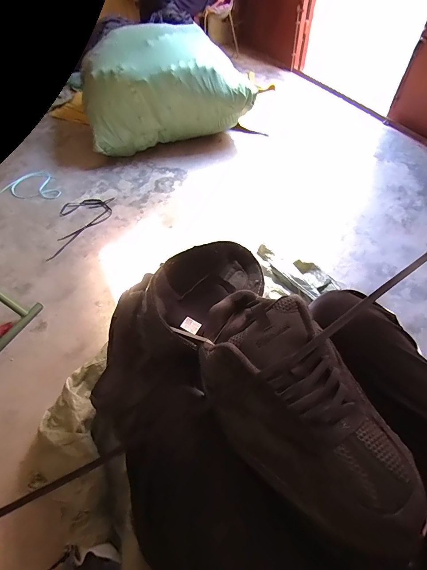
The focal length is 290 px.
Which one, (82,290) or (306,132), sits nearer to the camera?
(82,290)

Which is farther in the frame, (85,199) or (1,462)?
(85,199)

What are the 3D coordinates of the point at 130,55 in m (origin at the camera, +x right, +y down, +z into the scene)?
(-0.341, -0.947, 1.212)

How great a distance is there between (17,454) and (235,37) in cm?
266.7

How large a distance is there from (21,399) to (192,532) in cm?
69.5

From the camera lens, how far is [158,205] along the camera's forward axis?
1225 millimetres

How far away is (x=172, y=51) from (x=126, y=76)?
0.239 metres

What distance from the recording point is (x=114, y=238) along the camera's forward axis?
1.118 metres

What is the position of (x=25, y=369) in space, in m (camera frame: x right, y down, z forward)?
(-0.538, 0.243, 0.841)

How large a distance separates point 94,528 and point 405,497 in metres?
0.589

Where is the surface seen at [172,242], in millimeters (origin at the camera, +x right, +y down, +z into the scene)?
(-156, -163, 1131)

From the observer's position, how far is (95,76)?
1.194 m

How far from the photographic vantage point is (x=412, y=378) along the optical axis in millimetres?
298

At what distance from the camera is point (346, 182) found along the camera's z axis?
1270 millimetres

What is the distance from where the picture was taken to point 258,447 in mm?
270

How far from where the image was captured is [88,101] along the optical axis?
1.252m

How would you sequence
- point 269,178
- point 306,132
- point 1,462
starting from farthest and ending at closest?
1. point 306,132
2. point 269,178
3. point 1,462

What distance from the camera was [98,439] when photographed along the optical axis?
2.157ft

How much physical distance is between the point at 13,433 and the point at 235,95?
4.774 ft

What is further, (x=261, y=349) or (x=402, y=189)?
(x=402, y=189)

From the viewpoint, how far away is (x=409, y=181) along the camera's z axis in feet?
3.909

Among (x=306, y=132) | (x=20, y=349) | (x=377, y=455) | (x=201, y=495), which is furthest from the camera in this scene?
(x=306, y=132)

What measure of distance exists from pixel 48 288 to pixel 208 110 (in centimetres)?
102.6
